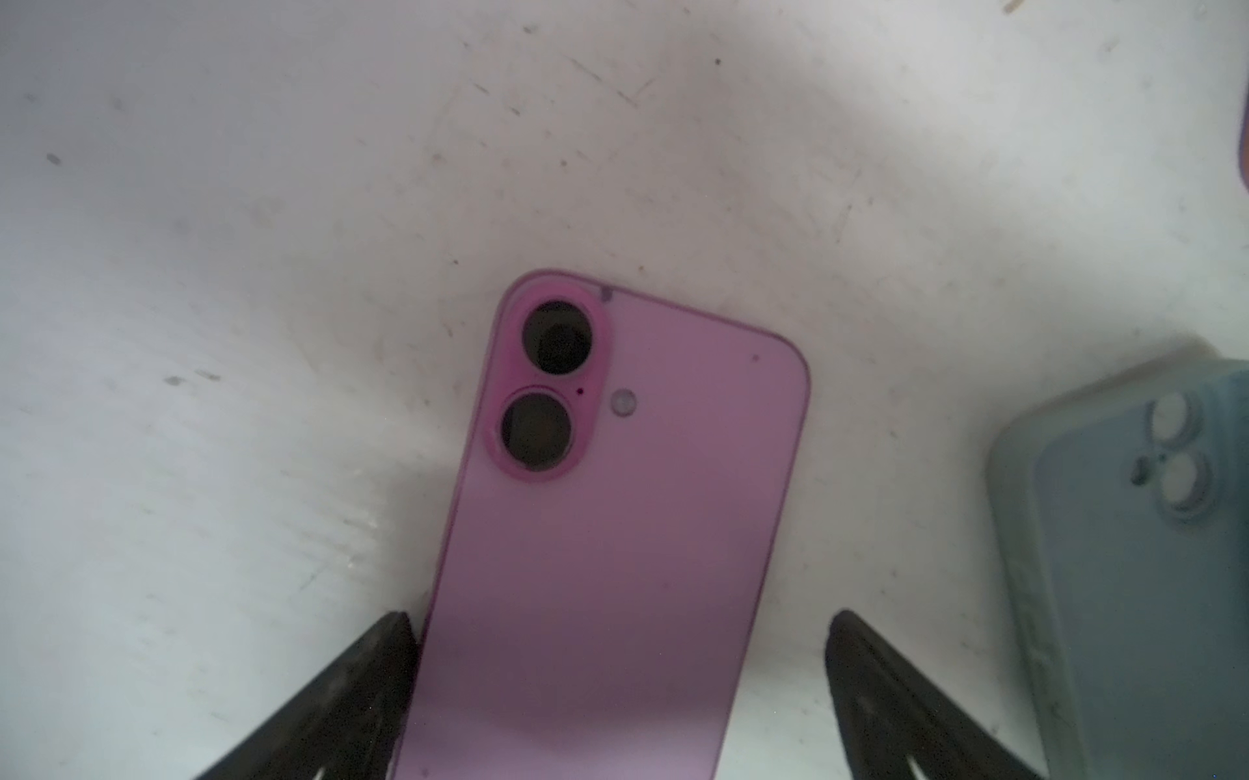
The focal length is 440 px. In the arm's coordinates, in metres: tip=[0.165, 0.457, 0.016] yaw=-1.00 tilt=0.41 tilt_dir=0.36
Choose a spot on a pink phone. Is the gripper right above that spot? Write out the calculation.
Pink phone: at (609, 540)
Spot straight below the gripper: (616, 620)
Offset right in the picture ~ -0.002 m
Offset up in the picture ~ 0.018 m
Picture right, in the arm's axes = (cos(yaw), sin(yaw)) = (cos(-1.00), sin(-1.00)) = (0.540, -0.841)
Picture up, in the arm's axes = (-sin(yaw), cos(yaw)) = (0.841, 0.540)
Move = offset right * picture right + offset up * picture up = -0.002 * (0.540, -0.841) + 0.018 * (0.841, 0.540) = (0.014, 0.011) m
New position = tip + move = (0.165, 0.457) + (0.014, 0.011) = (0.179, 0.468) m
Distance to move = sqrt(0.014**2 + 0.011**2) = 0.018 m
Lined up (within 0.02 m)? 0.018 < 0.02, so yes
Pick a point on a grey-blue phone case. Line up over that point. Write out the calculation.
Grey-blue phone case: at (1136, 574)
Spot straight below the gripper: (616, 620)
Offset right in the picture ~ 0.146 m
Offset up in the picture ~ -0.001 m
Picture right, in the arm's axes = (cos(yaw), sin(yaw)) = (cos(-1.00), sin(-1.00)) = (0.540, -0.841)
Picture up, in the arm's axes = (-sin(yaw), cos(yaw)) = (0.841, 0.540)
Move = offset right * picture right + offset up * picture up = 0.146 * (0.540, -0.841) + (-0.001) * (0.841, 0.540) = (0.078, -0.123) m
New position = tip + move = (0.165, 0.457) + (0.078, -0.123) = (0.243, 0.334) m
Distance to move = sqrt(0.078**2 + (-0.123)**2) = 0.146 m
Lined up before moving (within 0.02 m)? 0.146 >= 0.02, so no
